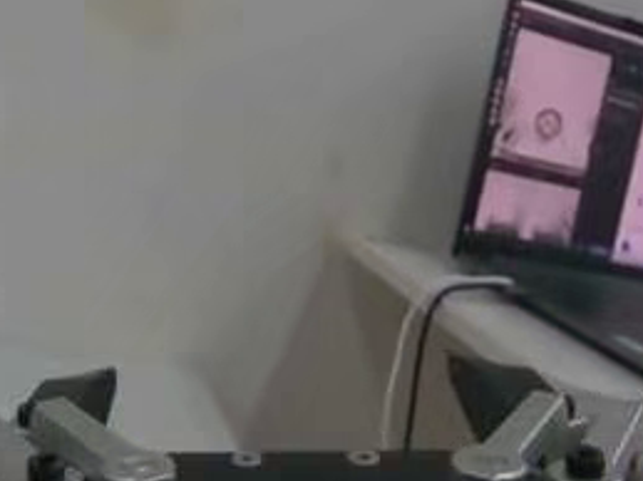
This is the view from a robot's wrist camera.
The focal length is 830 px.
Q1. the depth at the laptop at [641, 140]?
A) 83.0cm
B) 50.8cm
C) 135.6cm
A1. A)

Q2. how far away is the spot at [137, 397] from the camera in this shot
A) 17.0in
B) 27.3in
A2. B)

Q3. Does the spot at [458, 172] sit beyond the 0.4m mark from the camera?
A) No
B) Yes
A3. B)

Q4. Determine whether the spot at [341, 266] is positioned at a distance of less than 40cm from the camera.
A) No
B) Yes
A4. A)

